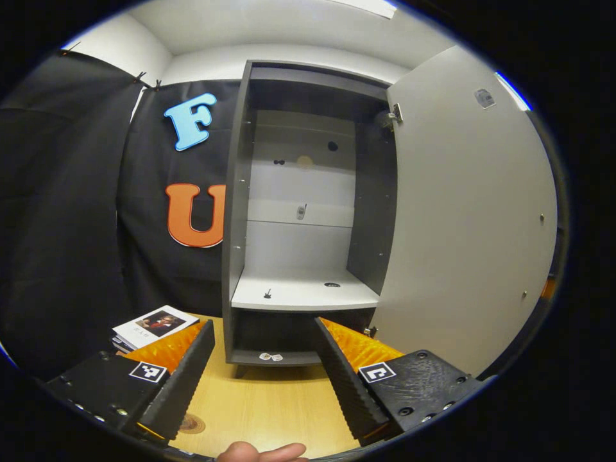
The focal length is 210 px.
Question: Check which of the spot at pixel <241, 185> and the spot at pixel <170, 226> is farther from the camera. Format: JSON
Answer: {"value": "spot at pixel <170, 226>"}

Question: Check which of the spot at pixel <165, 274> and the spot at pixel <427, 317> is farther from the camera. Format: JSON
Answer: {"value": "spot at pixel <165, 274>"}

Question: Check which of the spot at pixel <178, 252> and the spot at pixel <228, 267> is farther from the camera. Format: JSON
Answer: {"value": "spot at pixel <178, 252>"}

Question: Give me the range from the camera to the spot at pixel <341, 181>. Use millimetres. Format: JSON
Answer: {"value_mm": 666}

